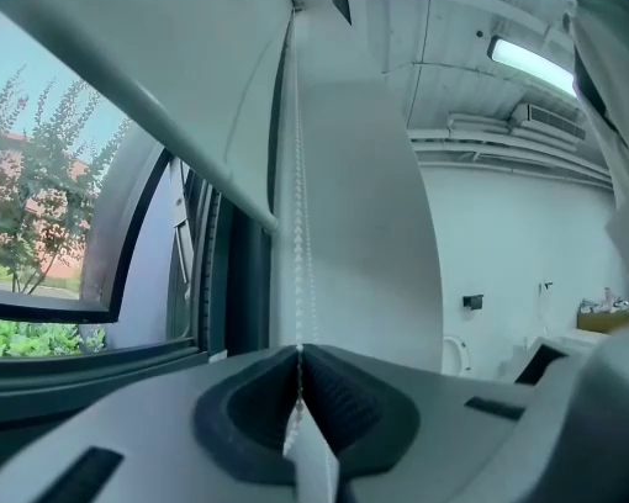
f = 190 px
The segment joining the surface at [169, 289] and the surface at [159, 351] has a length of 6.0 inches.
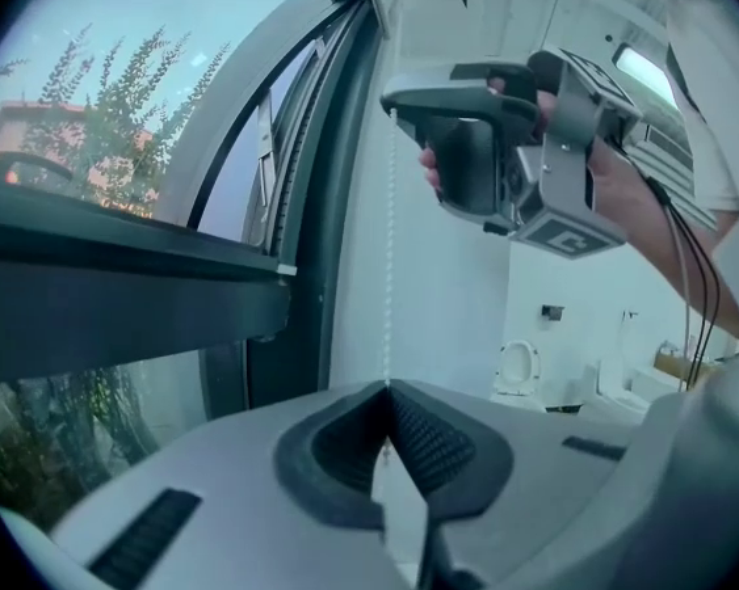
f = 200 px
The segment joining the surface at [257, 401] and the surface at [326, 299] has a length of 8.4 inches.
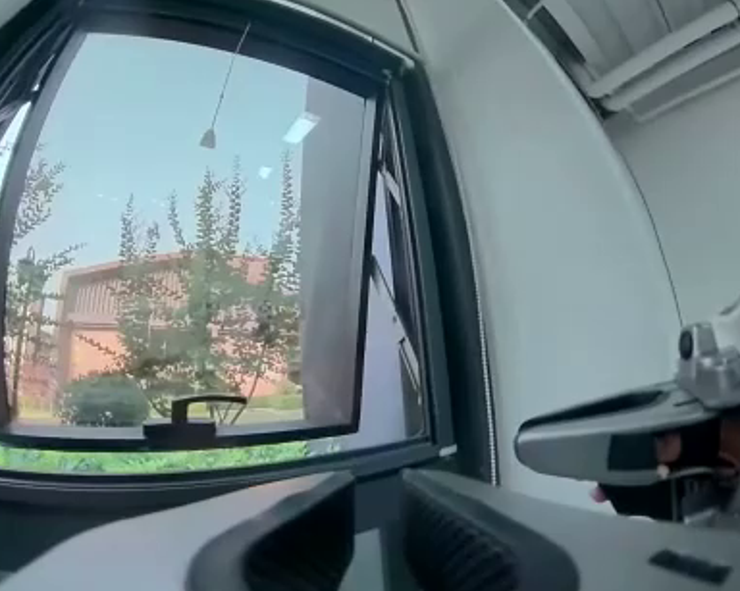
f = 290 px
The segment joining the surface at [336, 359] and the surface at [135, 459] has a length of 15.5 inches.
